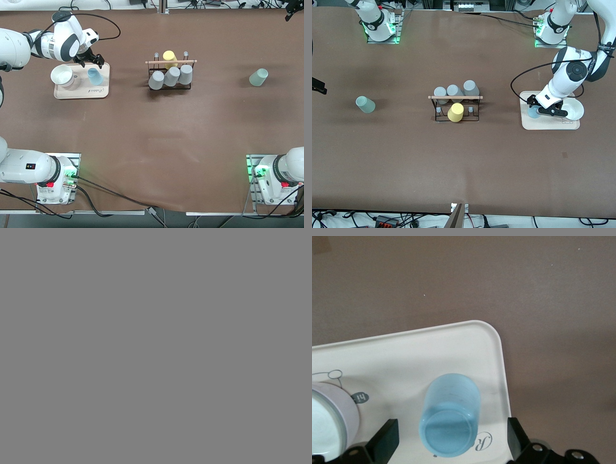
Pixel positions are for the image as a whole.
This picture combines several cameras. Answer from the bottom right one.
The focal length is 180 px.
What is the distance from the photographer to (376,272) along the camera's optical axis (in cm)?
23.3

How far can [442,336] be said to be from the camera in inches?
9.55

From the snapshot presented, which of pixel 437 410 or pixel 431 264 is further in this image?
pixel 431 264

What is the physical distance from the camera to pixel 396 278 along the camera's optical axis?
0.771ft

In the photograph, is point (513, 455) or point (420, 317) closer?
point (513, 455)

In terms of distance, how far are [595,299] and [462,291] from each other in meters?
0.18

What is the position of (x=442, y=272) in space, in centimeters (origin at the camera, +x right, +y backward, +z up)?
(-2.9, -23.6, 10.3)

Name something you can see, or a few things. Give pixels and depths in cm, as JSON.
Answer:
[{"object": "blue cup", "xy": [451, 415], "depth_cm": 16.6}]

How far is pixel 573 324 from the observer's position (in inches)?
9.77

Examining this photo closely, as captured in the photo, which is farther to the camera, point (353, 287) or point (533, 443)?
point (353, 287)

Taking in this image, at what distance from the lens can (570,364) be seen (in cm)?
25.4

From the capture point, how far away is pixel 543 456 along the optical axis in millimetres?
96

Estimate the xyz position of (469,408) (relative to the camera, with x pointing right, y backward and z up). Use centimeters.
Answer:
(0.3, -17.8, -5.5)

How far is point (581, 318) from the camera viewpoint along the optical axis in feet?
0.81

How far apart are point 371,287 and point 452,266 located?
10.8cm

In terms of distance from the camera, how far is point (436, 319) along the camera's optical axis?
0.24 metres

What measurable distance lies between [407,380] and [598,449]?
0.29m

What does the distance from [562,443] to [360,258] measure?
1.225 feet
